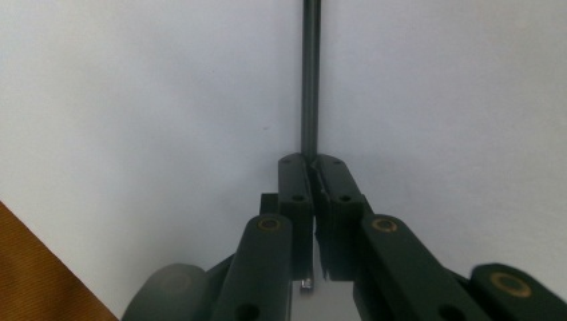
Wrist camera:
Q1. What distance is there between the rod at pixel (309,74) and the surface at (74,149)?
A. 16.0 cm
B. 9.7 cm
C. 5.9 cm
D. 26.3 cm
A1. B. 9.7 cm

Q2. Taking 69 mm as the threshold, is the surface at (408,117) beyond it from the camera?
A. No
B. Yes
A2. B. Yes

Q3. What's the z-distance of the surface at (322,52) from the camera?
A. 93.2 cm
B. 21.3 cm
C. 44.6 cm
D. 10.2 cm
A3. D. 10.2 cm

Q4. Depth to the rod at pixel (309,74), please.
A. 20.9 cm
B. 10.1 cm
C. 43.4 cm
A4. B. 10.1 cm

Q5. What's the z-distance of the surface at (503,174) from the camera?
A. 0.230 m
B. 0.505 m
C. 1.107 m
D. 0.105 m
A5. D. 0.105 m

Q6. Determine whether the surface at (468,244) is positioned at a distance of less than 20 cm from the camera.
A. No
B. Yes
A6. B. Yes

